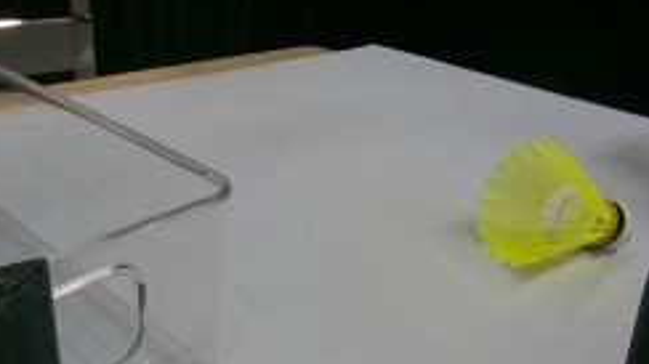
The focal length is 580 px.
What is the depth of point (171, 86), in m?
0.492
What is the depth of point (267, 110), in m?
0.461
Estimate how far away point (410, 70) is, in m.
0.611
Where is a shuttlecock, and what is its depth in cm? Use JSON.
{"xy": [541, 208], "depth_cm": 29.3}
